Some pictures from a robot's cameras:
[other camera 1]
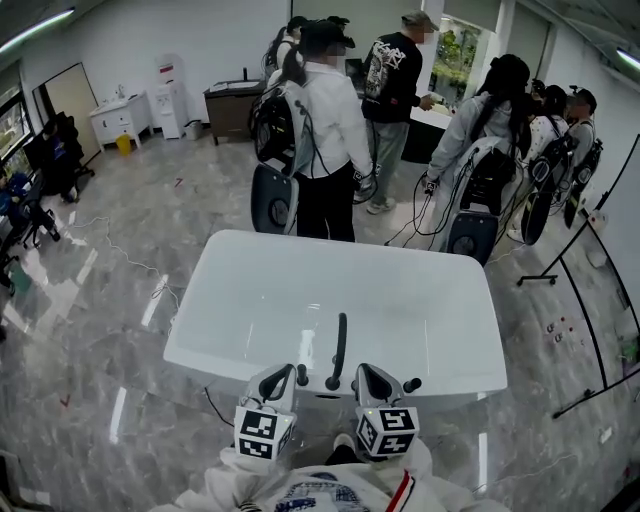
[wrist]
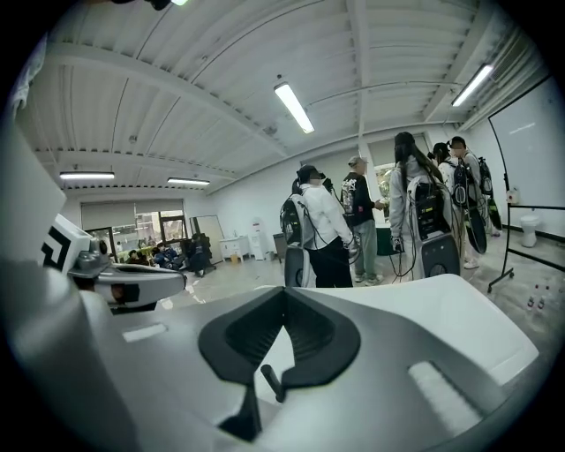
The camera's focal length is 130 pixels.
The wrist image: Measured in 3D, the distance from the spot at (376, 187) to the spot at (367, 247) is 200 centimeters.
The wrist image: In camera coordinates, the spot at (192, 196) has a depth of 412 centimeters.
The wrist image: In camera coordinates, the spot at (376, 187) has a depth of 268 centimeters.
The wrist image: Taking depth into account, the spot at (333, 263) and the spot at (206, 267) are 375 centimeters apart.
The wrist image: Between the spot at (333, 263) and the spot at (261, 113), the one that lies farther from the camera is the spot at (261, 113).
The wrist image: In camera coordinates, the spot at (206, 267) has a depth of 345 centimeters.
